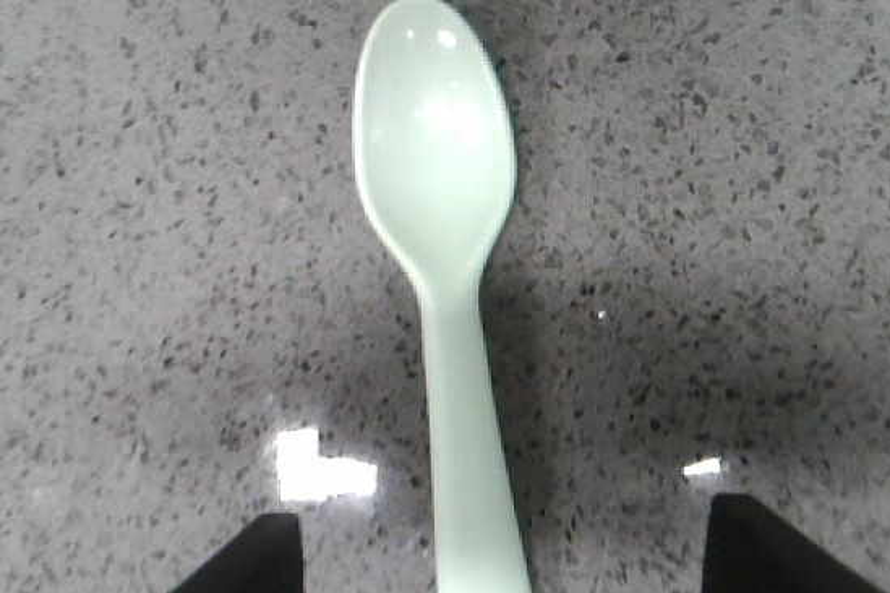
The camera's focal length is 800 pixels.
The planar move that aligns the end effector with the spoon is 1 cm to the left and 5 cm up.
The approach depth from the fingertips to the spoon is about 6 cm.
